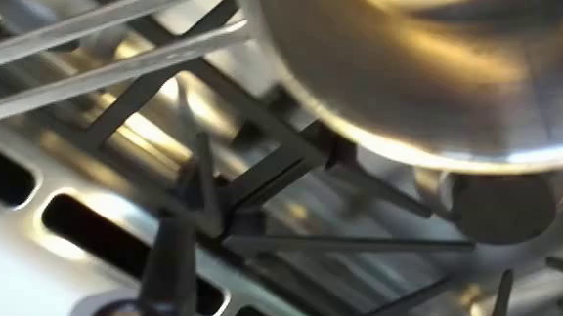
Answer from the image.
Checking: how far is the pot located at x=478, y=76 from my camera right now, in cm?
31.5 cm
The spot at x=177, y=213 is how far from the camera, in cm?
45.5 cm
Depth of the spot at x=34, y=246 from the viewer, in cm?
44.5 cm
